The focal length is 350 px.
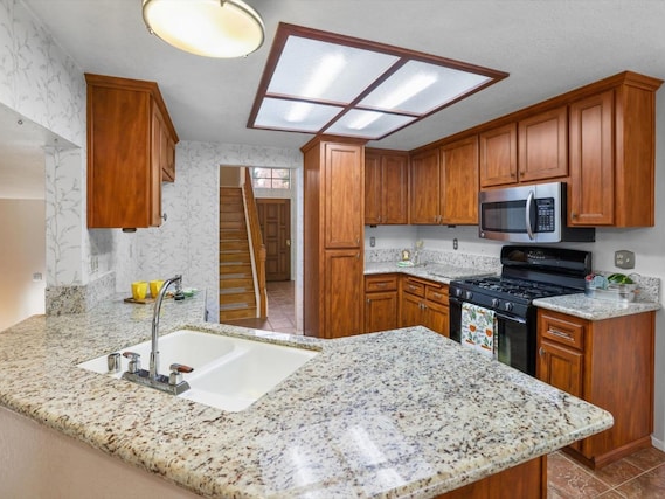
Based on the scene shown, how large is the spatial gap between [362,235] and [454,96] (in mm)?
1669

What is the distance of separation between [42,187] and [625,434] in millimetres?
5832

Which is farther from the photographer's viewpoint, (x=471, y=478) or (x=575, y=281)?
(x=575, y=281)

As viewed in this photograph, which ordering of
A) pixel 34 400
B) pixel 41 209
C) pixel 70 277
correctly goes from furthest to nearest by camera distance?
pixel 41 209
pixel 70 277
pixel 34 400

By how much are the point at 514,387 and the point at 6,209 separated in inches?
262

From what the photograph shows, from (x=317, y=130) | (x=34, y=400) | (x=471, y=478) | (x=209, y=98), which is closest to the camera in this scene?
(x=471, y=478)

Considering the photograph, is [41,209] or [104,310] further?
[41,209]

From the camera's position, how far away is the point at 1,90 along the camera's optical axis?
4.50 feet

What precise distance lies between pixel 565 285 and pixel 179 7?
3018mm

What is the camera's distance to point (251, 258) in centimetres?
615

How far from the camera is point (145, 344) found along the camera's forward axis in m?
1.64

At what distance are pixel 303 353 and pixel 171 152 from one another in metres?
2.81

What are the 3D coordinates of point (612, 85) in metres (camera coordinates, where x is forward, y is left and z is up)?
(2.14, -1.75, 1.02)

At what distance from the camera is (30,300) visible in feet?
17.4

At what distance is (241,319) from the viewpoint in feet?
16.6

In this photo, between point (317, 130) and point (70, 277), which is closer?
point (70, 277)

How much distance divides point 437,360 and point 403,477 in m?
0.64

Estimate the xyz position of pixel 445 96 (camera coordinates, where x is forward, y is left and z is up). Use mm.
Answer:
(2490, -815, 1098)

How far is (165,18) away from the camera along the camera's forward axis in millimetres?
1236

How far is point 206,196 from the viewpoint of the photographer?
3964 millimetres

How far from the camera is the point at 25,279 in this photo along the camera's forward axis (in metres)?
5.24

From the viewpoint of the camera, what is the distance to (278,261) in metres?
8.87

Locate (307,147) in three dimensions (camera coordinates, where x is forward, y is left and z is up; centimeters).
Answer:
(392, 27, 114)
